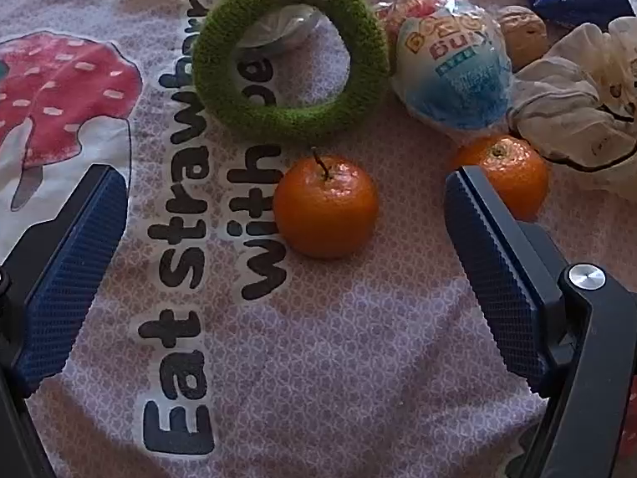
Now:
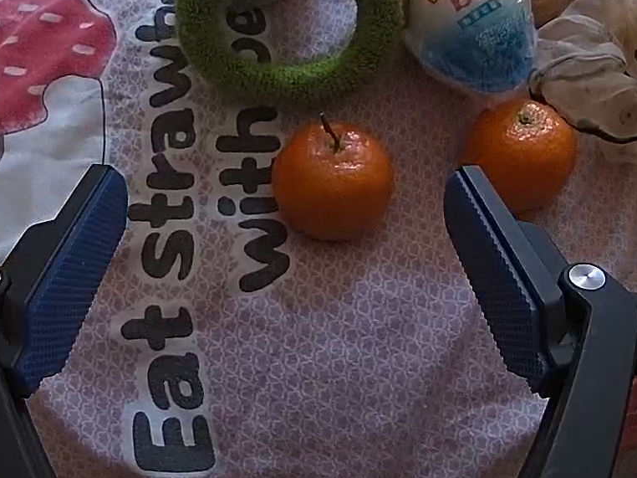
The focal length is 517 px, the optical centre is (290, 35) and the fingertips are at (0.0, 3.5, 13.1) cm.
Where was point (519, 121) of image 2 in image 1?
[492, 154]
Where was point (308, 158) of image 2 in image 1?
[302, 186]
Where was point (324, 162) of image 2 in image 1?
[315, 189]
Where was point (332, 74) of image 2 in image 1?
[327, 116]
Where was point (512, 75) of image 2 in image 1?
[486, 115]
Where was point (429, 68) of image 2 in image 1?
[413, 110]
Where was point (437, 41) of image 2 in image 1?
[419, 86]
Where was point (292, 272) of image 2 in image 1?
[287, 284]
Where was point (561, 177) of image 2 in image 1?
[534, 204]
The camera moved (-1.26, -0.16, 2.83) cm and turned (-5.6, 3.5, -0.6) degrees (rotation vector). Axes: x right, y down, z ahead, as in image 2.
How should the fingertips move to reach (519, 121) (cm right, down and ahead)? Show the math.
Match in image 1: (492, 154)
Lens distortion: large, but it mostly cancels out here
Without the rotation = (492, 154) rotated by (5.6, -3.5, 0.6) degrees = (452, 102)
Disparity in x = 452 - 519 = -67 px
Pixels from centre = 452 - 290 = 162 px
Depth = (focal length * move right - pixels from centre * move ahead) / disparity = (517 * (-1.26) - 162 * 2.83) / (-67) = (-651.42 - 458.46) / (-67) = -1109.88 / (-67) = 16.6 cm
Right of the camera ≈ 8.0 cm
Down from the camera ≈ 3.0 cm
From the fingertips = (right, down, depth) - fingertips = (8.0, 3.0, 16.6) - (0.0, 3.5, 13.1) = (8.0, -0.5, 3.5) cm
Between the fingers? no
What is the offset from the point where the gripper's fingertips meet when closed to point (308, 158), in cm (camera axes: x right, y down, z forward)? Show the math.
Match in image 1: (302, 186)
Lens distortion: small
Without the rotation = (302, 186) rotated by (5.6, -3.5, 0.6) degrees = (269, 133)
Disparity in x = 269 - 308 = -39 px
Pixels from centre = 269 - 290 = -21 px
Depth = (focal length * move right - pixels from centre * move ahead) / disparity = (517 * (-1.26) - (-21) * 2.83) / (-39) = (-651.42 - (-59.43)) / (-39) = -591.99 / (-39) = 15.2 cm
Right of the camera = (x - centre x) * depth / focal length = (308 - 290) * 15.2 / 517 = 0.5 cm
Down from the camera = (y - centre y) * depth / focal length = (158 - 35) * 15.2 / 517 = 3.6 cm
From the fingertips = (right, down, depth) - fingertips = (0.5, 3.6, 15.2) - (0.0, 3.5, 13.1) = (0.5, 0.1, 2.1) cm
Between the fingers? no
